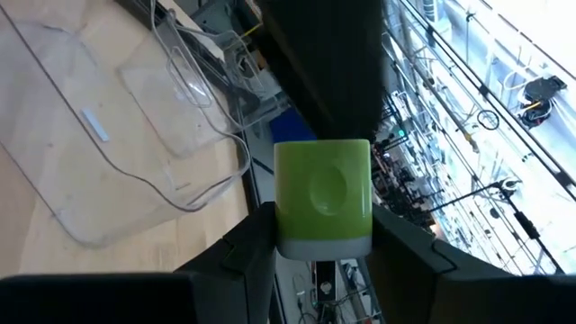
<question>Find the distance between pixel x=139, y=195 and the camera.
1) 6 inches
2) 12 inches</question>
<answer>2</answer>
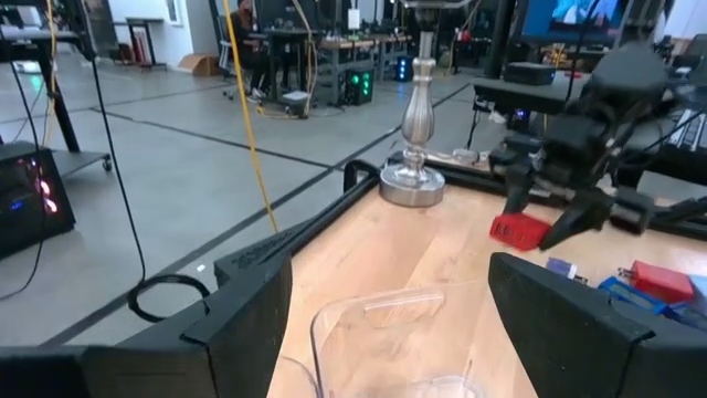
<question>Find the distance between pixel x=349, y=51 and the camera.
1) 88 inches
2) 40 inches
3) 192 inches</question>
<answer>3</answer>
